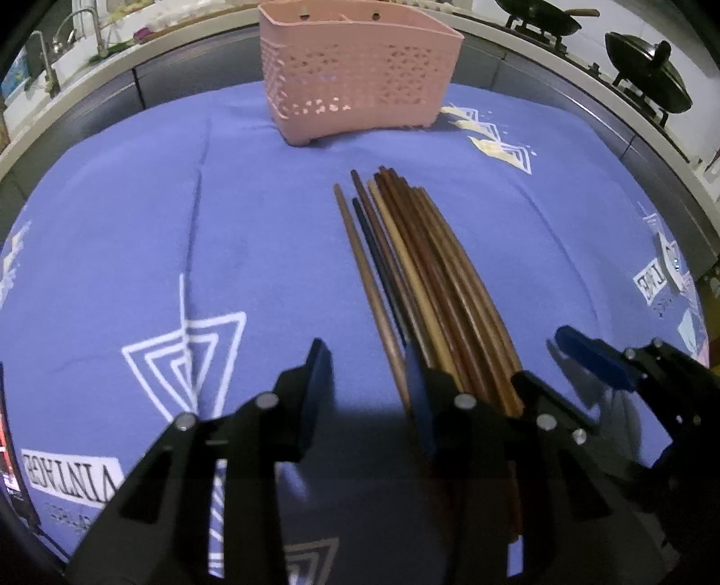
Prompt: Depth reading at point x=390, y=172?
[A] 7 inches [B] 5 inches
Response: [A]

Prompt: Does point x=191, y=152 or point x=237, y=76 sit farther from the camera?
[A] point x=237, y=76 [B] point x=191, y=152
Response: [A]

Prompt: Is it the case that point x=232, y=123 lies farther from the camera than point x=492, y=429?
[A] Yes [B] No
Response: [A]

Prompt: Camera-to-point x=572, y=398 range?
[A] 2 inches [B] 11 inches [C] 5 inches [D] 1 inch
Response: [C]

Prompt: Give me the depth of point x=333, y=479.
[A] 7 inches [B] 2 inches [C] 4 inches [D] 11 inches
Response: [C]

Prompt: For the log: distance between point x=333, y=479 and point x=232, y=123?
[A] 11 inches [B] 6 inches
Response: [A]

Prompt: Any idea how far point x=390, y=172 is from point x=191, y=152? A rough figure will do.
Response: 7 inches

